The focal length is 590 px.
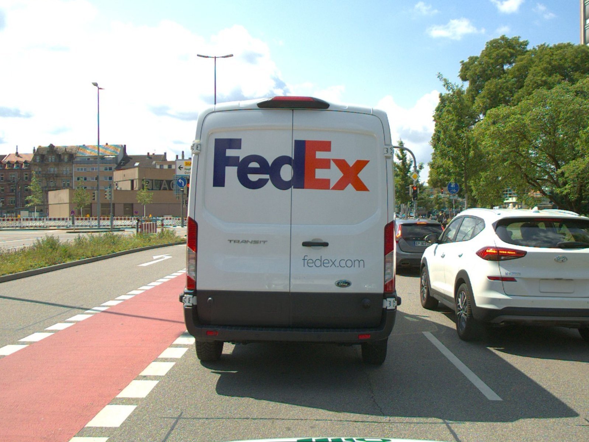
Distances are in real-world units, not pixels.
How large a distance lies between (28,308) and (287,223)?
625cm

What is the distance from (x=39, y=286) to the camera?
12435 millimetres

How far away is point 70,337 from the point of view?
24.4ft

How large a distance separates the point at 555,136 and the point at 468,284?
2732cm

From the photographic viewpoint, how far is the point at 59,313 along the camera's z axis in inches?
366

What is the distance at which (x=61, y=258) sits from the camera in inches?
675

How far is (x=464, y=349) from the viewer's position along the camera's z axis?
6.92 metres

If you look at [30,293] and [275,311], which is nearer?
[275,311]

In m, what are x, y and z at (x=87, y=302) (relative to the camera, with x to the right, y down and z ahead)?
(-3.59, 1.34, 10.44)

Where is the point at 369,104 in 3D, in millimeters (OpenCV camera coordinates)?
(692, -1025, 5483)

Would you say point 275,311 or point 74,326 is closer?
point 275,311

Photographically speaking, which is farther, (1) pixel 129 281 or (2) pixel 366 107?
(1) pixel 129 281

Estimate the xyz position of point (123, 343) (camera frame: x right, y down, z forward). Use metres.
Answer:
(-2.02, 1.38, 7.08)

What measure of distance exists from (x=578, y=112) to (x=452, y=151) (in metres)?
12.8

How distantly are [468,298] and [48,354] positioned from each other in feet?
16.0

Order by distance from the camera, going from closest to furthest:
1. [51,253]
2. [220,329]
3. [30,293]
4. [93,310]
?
[220,329], [93,310], [30,293], [51,253]

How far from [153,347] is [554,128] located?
30561mm

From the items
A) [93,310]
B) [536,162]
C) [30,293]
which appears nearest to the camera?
[93,310]

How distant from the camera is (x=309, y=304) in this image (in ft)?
17.1

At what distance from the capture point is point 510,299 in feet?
22.3

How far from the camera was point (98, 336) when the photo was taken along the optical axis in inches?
298

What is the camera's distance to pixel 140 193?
74.5 m

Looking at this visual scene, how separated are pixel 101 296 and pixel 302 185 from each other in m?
6.97
